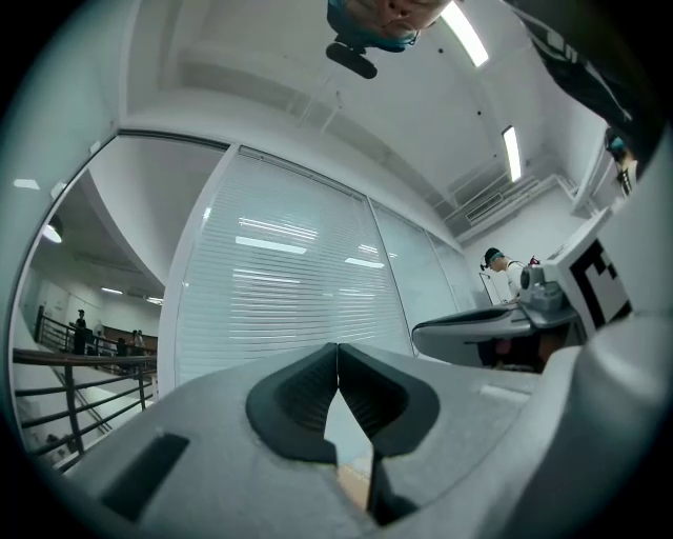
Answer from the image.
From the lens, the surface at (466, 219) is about 2.7 m away.
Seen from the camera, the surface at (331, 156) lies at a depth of 1.3 m.
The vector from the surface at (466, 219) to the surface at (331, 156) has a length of 3.0 m.
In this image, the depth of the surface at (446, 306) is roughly 1.3 m.
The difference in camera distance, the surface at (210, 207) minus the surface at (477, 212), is -1.8 m.
